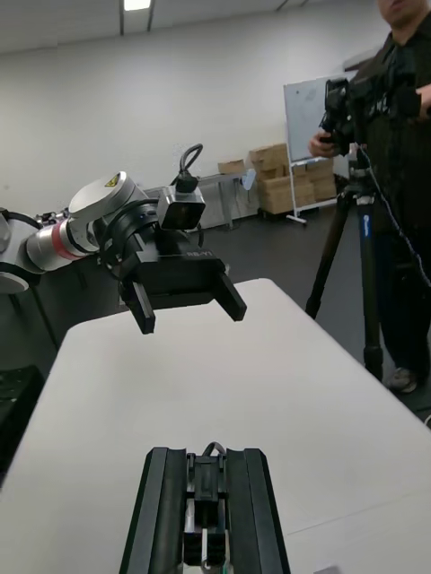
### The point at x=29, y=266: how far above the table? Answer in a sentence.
It's 36.0 cm up.

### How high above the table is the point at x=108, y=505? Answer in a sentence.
Its height is 0.0 cm.

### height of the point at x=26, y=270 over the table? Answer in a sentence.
Its height is 35.7 cm.

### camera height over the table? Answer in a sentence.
It's 46.6 cm up.

